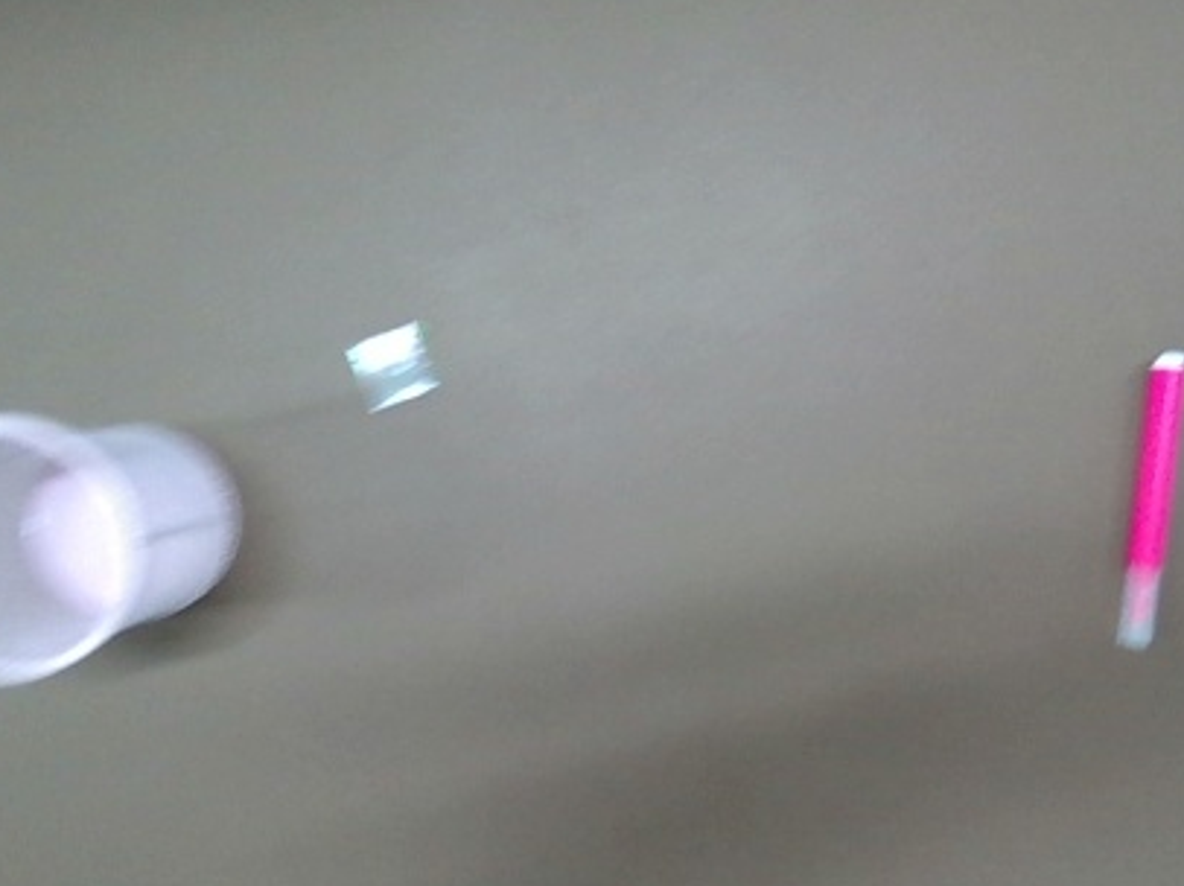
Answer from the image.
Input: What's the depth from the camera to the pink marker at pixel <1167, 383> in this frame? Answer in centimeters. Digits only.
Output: 50.0
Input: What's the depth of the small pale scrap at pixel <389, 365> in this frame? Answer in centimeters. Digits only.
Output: 47.8
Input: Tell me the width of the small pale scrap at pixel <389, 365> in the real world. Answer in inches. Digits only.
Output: 1.3
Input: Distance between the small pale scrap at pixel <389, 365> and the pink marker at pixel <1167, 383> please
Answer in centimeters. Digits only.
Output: 33.9
